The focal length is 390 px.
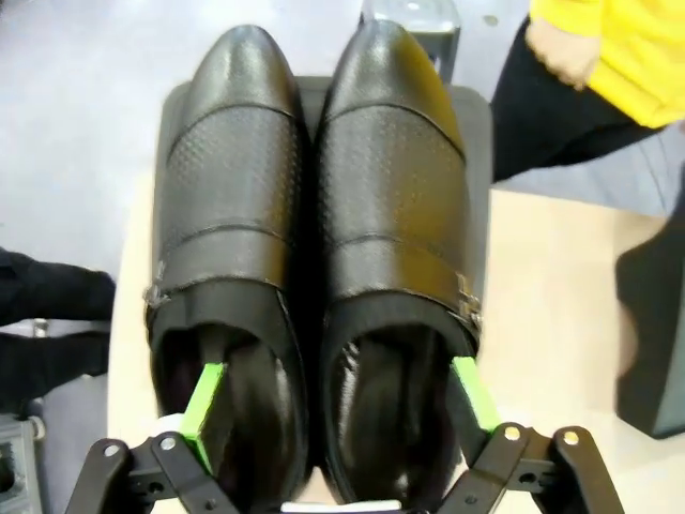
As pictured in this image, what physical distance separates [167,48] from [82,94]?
17.23 inches

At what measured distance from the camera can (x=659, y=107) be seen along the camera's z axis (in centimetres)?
35.1

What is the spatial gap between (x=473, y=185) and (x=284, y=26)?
1.554m

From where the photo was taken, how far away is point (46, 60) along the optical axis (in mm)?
1402

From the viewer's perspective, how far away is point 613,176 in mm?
1295

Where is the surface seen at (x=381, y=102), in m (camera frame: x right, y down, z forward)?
(0.018, -0.071, 0.162)

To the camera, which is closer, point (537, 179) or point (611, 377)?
point (611, 377)

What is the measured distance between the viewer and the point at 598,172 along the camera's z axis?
1294 mm

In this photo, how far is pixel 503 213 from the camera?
0.336 metres

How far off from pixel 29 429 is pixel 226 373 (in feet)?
4.919

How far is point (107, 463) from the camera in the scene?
0.083 meters

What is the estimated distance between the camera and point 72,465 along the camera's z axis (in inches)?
41.94

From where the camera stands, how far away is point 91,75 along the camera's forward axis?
1.366 meters

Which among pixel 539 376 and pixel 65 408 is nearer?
pixel 539 376

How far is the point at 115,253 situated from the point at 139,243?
3.495 feet

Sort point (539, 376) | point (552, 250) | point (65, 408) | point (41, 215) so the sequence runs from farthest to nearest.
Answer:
point (41, 215), point (65, 408), point (552, 250), point (539, 376)

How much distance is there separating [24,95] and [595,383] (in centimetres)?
234.1

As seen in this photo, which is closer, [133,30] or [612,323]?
[612,323]

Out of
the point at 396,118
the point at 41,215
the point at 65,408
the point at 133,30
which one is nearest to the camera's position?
the point at 396,118

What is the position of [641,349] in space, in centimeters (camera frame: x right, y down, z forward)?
(27.8, 8.1, 27.8)

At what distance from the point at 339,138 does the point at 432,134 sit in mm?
41

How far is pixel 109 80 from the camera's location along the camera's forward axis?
53.29 inches

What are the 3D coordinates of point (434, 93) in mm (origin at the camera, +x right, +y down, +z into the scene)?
(44, -81, 172)
